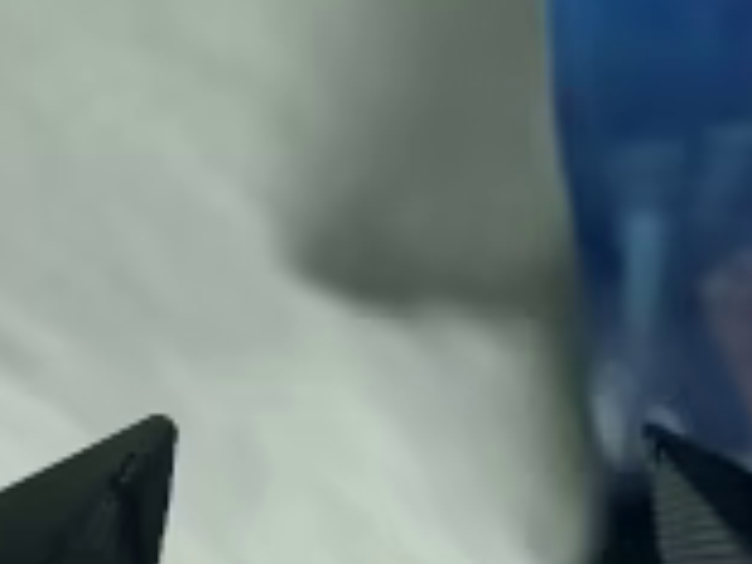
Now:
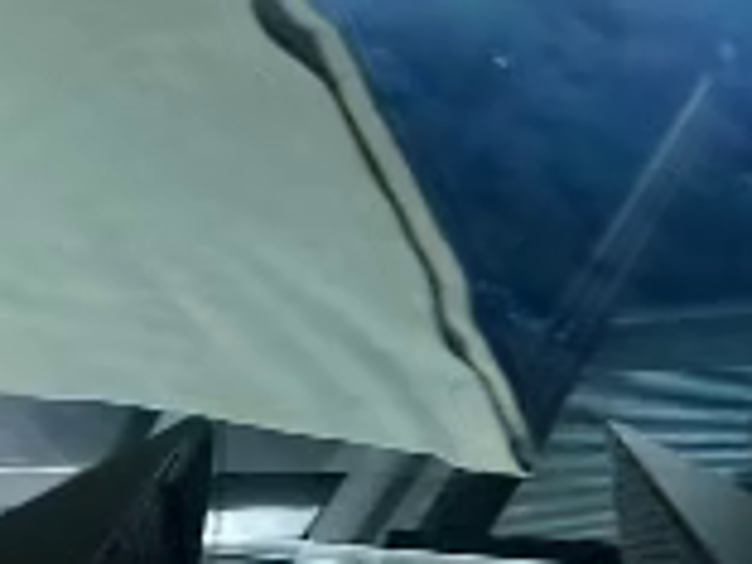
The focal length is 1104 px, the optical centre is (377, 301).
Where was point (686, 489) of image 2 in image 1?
on the gripper
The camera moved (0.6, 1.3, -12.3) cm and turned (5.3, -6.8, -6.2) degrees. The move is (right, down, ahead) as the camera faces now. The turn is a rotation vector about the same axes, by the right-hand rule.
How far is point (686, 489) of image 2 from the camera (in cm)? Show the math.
Same point in image 1: it moves with the camera, so can't triangulate
Estimated depth ≈ 13.6 cm
